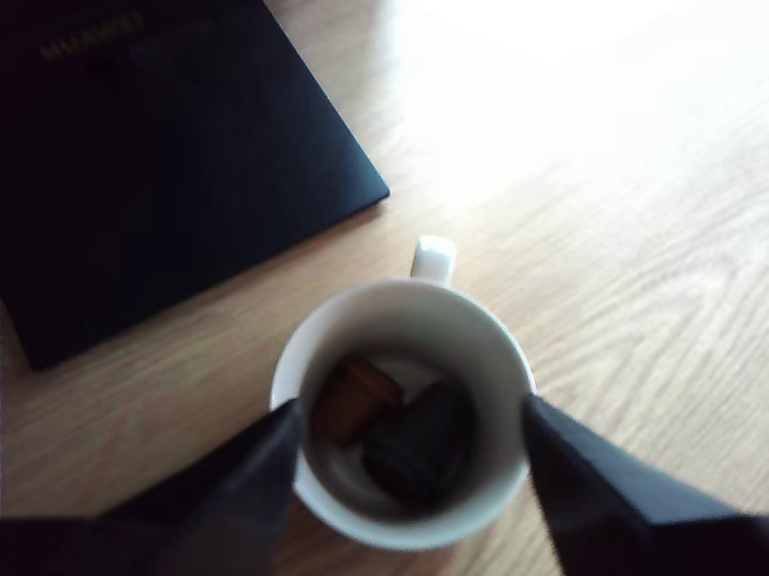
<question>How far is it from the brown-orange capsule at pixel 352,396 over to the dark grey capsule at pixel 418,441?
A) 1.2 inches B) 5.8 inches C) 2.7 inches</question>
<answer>A</answer>
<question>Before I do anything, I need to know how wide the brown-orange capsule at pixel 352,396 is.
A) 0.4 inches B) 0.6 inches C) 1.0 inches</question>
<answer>C</answer>
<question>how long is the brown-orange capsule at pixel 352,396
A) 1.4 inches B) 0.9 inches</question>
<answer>A</answer>
